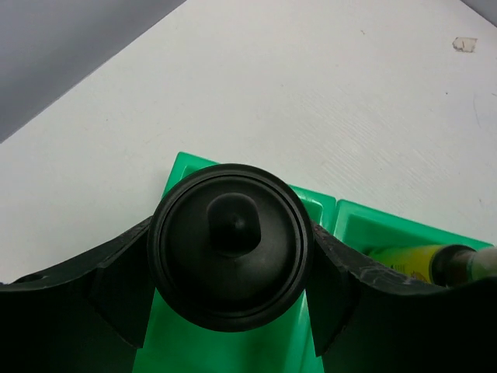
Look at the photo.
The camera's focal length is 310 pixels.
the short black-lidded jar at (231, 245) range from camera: 86mm
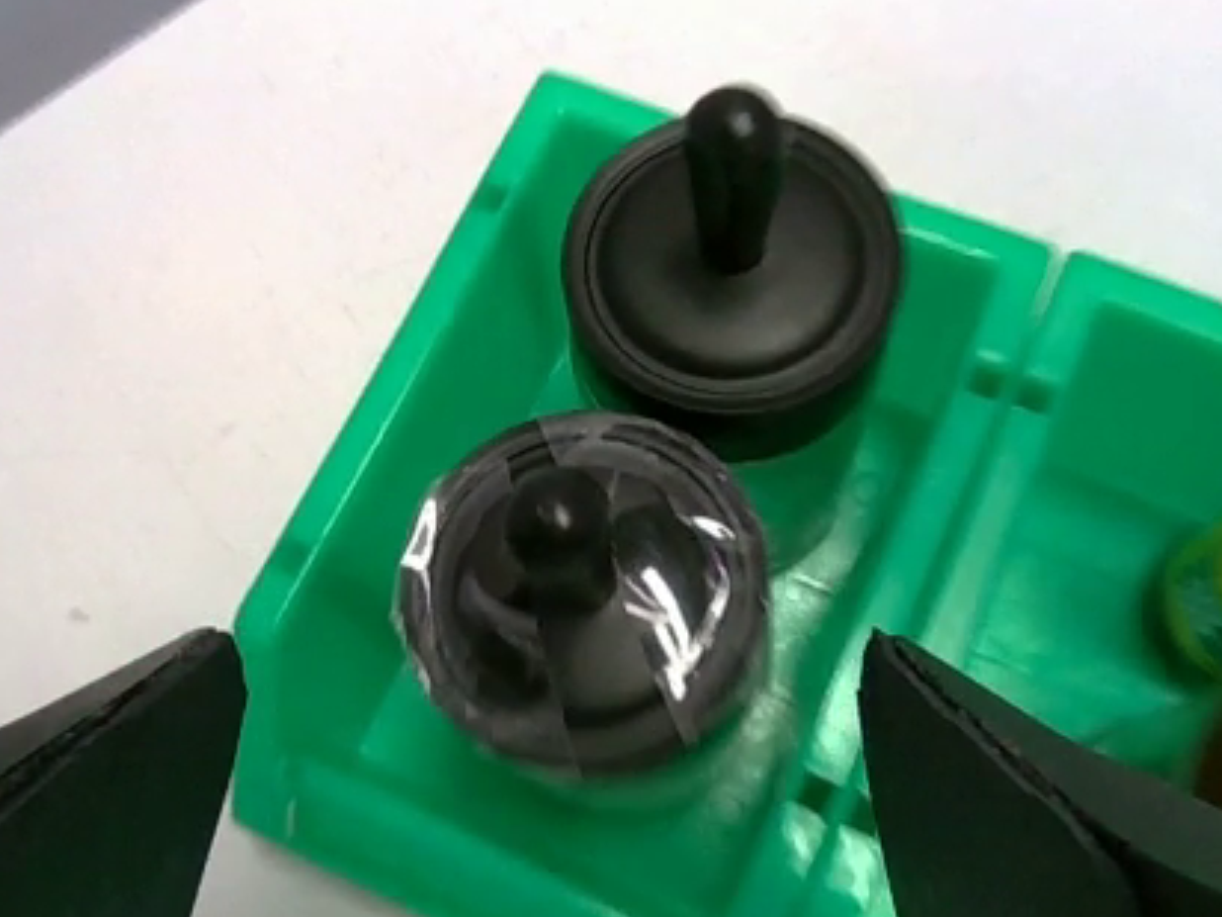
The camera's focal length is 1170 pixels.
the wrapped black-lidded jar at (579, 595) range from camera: 169mm
